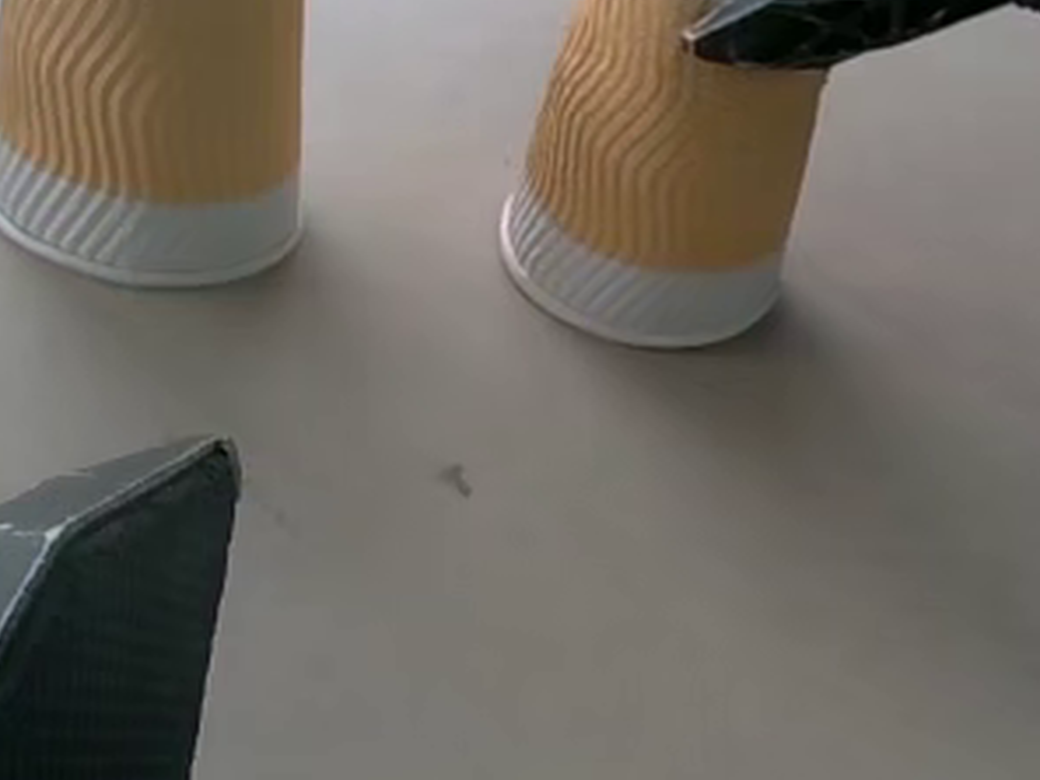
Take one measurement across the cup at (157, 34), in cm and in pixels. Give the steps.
True size ≈ 5.8 cm
Endpoints: (1, 10), (299, 56)
Size in the image = √((299 - 1)² + (56 - 10)²) = 302 px
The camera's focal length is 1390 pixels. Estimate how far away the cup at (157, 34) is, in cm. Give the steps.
Distance from the camera = focal length × true size / size in the image = 1390 × 5.8 / 302 = 26.7 cm
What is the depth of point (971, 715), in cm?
24.2
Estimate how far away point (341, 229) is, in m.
0.320
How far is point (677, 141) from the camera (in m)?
0.287
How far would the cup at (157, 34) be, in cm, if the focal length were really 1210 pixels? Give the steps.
Distance from the camera = focal length × true size / size in the image = 1210 × 5.8 / 302 = 23.2 cm
